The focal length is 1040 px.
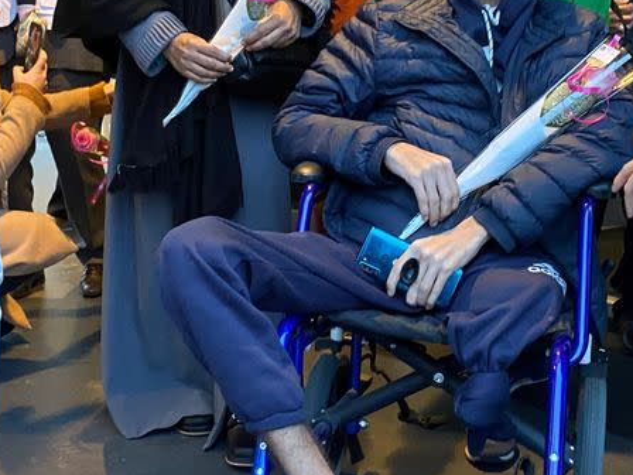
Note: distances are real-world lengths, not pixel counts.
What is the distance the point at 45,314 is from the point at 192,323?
2.13 metres

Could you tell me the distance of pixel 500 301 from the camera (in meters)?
1.80

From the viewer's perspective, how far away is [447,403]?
114 inches

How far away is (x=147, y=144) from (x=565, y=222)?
1.00 m

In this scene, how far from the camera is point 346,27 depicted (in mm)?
2347

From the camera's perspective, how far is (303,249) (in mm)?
1953

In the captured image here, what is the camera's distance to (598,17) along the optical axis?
7.28ft

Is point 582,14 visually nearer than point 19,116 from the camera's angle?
Yes

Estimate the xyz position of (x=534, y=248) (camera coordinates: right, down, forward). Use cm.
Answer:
(43, 2, 205)

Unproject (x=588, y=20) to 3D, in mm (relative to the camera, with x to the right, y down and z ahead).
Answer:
(574, -457, 2218)

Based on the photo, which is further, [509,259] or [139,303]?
[139,303]

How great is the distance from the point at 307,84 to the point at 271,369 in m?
0.81

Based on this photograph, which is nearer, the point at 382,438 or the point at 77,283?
the point at 382,438

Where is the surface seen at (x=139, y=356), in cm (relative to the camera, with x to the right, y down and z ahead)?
(-46, 31, 270)

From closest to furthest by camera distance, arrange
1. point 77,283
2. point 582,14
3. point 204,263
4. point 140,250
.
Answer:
point 204,263, point 582,14, point 140,250, point 77,283

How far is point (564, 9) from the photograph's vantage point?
2.22 m

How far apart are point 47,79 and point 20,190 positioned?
83 centimetres

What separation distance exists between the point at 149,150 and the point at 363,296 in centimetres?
80

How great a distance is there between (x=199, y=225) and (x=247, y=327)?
0.23 m

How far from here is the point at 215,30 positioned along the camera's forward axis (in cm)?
245

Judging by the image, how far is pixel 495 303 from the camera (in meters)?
1.80

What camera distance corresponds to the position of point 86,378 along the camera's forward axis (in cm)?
306

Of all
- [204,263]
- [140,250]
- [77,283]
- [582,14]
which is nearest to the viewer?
[204,263]
